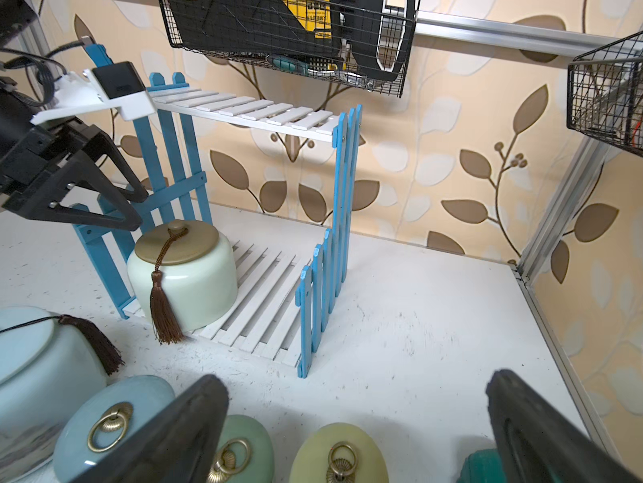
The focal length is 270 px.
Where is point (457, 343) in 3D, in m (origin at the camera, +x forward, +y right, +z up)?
(0.418, 0.222, -0.154)

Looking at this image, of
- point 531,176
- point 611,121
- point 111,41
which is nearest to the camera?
point 611,121

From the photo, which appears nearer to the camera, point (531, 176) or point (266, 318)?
point (266, 318)

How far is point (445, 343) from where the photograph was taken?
0.420 meters

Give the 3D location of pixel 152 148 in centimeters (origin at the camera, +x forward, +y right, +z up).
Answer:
(42.4, -24.3, 12.7)

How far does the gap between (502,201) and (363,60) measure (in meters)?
0.407

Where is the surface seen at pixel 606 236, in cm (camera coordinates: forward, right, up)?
(40.1, 48.1, 0.8)

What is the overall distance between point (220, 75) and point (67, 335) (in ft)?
1.650

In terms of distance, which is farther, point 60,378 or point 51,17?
point 51,17

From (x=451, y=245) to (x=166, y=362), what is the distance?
1.972 ft

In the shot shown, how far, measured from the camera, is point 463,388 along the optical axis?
0.362 meters

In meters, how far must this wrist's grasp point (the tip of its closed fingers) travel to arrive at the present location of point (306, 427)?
0.282

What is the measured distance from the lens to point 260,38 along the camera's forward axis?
0.383 meters

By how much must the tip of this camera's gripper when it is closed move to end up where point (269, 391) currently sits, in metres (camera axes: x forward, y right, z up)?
(0.266, -0.076, -0.130)

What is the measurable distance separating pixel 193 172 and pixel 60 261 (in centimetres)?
28.5

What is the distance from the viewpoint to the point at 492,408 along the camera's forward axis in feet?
0.282

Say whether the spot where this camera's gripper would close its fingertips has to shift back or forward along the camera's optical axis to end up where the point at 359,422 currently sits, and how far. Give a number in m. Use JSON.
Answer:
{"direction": "forward", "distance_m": 0.237}

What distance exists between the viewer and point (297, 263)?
0.548 m

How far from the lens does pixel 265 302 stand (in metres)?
0.472

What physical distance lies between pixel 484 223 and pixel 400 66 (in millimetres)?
379

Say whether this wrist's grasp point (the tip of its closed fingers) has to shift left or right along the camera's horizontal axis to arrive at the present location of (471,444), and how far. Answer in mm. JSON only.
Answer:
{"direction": "right", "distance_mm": 169}

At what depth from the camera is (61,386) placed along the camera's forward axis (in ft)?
0.955

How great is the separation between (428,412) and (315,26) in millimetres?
492

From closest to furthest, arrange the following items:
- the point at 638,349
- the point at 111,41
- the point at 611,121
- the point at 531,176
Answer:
1. the point at 611,121
2. the point at 638,349
3. the point at 531,176
4. the point at 111,41

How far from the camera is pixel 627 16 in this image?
34.6cm

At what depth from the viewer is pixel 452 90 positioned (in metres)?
0.487
